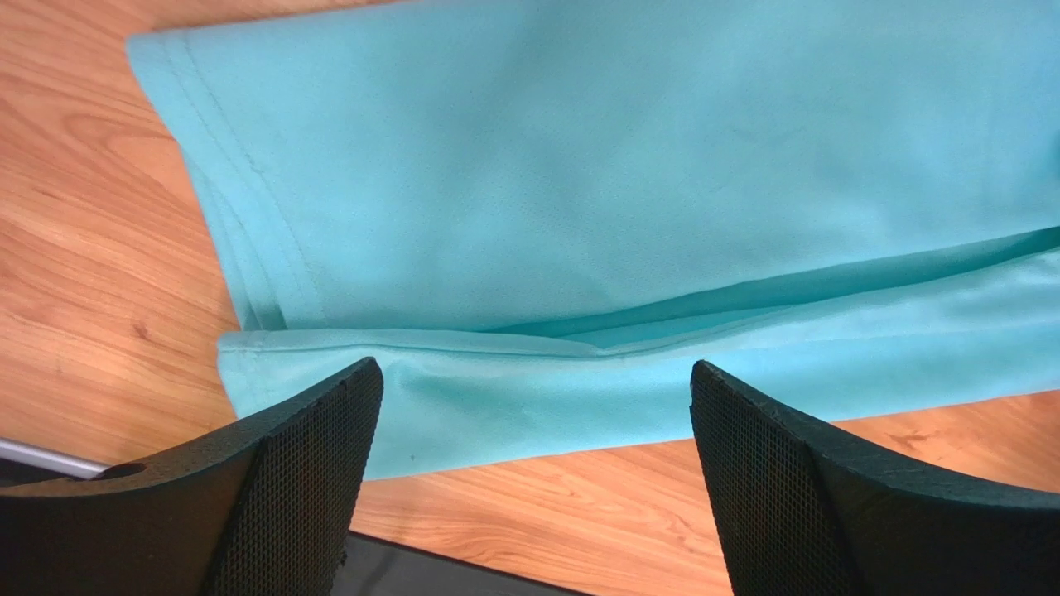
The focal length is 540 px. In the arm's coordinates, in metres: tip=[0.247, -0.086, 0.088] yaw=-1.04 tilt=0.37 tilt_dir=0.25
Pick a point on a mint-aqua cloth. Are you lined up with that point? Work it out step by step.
Mint-aqua cloth: pixel (550, 197)
Where the gripper would land: (515, 251)
Error right in the image ~ 0.015 m
Error up in the image ~ 0.023 m
Image right, in the arm's axes = (cos(yaw), sin(yaw)) = (cos(-1.04), sin(-1.04)) = (0.506, -0.862)
Image up, in the arm's axes = (-sin(yaw), cos(yaw)) = (0.862, 0.506)
Move = error right * image right + error up * image up = 0.015 * (0.506, -0.862) + 0.023 * (0.862, 0.506) = (0.027, -0.001) m
Target = tip + move = (0.247, -0.086) + (0.027, -0.001) = (0.274, -0.087) m
Length of the move = sqrt(0.027**2 + (-0.001)**2) = 0.027 m
Lined up (within 0.02 m)? 0.027 >= 0.02, so no
